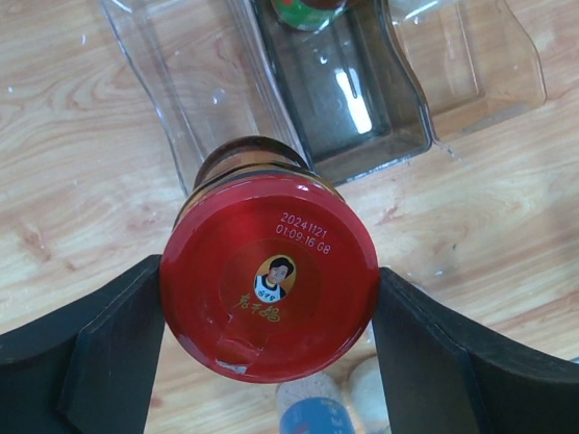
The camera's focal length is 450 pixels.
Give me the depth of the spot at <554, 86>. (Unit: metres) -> Close to 0.362 m.
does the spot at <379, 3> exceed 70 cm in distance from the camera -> No
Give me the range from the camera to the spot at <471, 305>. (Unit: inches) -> Roughly 16.0 in from the viewpoint.
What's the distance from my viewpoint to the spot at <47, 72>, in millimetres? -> Around 311 mm.
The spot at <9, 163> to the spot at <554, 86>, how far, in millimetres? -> Around 425 mm, point to point.
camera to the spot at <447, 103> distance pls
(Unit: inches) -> The spot at <447, 103> sits about 13.9 in away.
